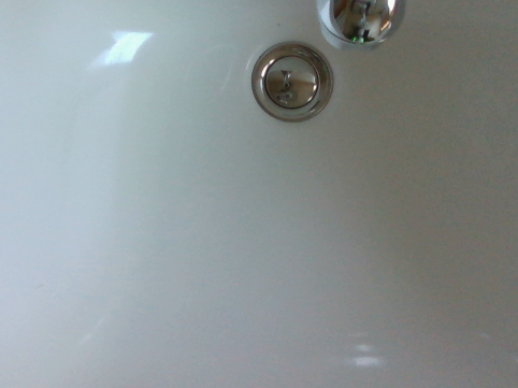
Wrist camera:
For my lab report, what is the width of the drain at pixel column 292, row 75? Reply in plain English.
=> About 5.6 cm, judging by the image.
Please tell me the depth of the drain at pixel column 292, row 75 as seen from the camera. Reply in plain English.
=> 45.4 cm or so.
